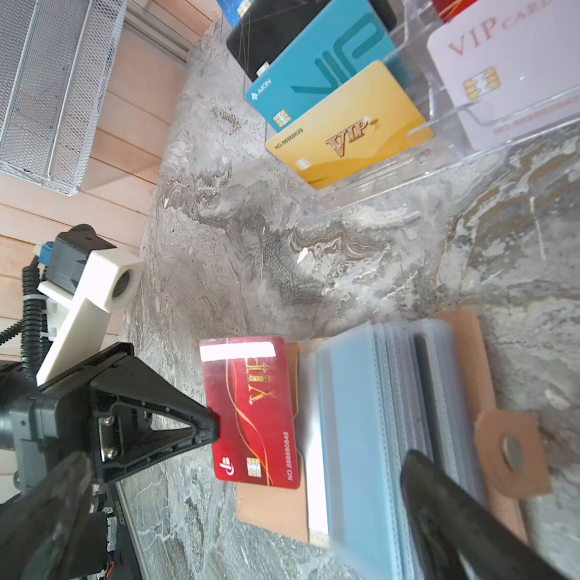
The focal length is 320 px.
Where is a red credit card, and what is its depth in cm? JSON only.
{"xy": [248, 391], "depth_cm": 19.1}
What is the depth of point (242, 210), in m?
0.34
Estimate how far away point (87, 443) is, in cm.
19.7
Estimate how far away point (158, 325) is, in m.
0.47
